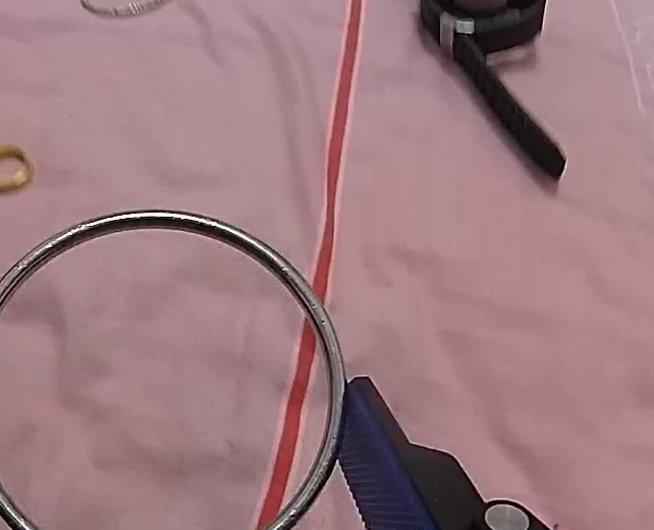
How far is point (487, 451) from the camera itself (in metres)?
0.204

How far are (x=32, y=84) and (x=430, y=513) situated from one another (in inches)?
10.17

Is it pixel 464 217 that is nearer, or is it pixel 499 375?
pixel 499 375

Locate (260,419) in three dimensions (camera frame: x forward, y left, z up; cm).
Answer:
(19.9, 2.0, -5.0)

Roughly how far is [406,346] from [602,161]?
0.137m

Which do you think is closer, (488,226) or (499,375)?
(499,375)

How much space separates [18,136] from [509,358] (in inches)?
8.59

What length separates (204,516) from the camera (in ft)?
0.596

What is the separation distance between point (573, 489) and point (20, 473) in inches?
7.41

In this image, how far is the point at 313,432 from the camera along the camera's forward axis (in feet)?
0.655

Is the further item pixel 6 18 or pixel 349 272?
pixel 6 18

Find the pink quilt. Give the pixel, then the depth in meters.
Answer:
(503, 262), 0.239 meters

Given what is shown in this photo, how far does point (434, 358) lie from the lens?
8.56 inches

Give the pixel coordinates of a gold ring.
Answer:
(6, 166)

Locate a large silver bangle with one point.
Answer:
(152, 397)

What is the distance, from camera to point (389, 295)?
0.226m

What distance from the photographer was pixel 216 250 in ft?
0.743

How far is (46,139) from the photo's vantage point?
0.242 m

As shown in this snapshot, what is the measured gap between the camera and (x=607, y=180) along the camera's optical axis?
26.6 cm

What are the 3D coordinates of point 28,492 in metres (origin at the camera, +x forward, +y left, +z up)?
(0.175, 0.092, -0.075)
